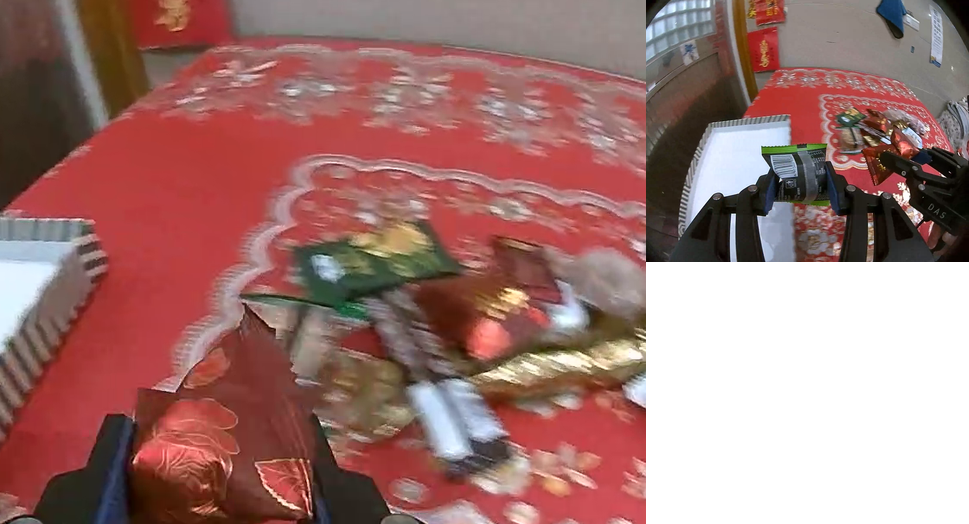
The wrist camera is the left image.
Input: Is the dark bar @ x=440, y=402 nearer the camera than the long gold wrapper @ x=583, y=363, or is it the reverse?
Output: dark bar
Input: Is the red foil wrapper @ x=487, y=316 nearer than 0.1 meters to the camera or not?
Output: no
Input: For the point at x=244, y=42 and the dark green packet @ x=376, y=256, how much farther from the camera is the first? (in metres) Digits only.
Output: 0.371
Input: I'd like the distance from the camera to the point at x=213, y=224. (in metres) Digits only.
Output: 0.361
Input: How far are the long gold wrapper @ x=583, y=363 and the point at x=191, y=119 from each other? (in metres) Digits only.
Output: 0.412
